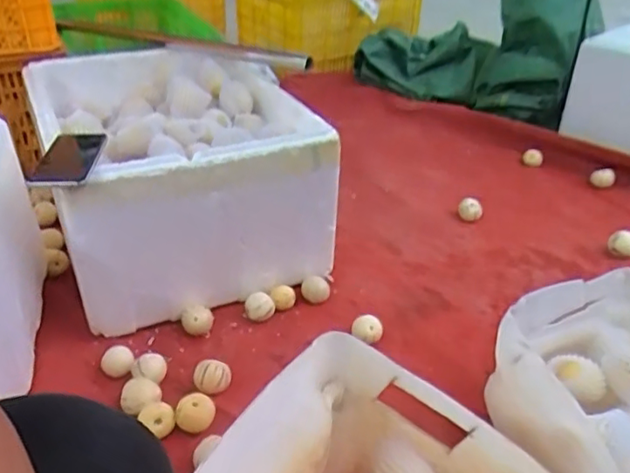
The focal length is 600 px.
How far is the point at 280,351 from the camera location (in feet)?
3.241

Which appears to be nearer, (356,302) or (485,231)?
(356,302)

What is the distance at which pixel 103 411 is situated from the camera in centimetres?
32.1

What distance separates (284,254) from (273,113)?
312 mm

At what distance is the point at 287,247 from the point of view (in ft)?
3.572

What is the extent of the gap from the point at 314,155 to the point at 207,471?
592 mm

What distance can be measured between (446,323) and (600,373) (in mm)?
350

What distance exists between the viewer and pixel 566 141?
4.662ft

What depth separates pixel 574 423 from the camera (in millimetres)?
671

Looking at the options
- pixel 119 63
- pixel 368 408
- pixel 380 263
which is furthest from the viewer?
pixel 119 63

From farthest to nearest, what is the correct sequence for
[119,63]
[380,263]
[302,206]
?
[119,63] > [380,263] > [302,206]

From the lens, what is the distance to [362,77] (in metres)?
2.054

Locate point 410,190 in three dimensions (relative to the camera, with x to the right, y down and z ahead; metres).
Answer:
(0.213, -0.102, 1.343)

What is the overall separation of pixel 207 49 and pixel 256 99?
0.221 meters

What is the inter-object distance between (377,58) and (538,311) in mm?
1306

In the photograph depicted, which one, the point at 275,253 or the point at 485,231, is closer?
the point at 275,253

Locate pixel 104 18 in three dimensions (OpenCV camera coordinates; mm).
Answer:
(-735, -759, 2097)

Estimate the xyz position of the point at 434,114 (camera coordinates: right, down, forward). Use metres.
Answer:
(0.325, -0.332, 1.640)

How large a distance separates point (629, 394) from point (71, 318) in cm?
85.7

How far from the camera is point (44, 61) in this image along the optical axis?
128.1cm

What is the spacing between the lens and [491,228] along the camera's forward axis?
4.171 ft

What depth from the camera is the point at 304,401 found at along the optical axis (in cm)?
57.8

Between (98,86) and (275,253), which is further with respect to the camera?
(98,86)
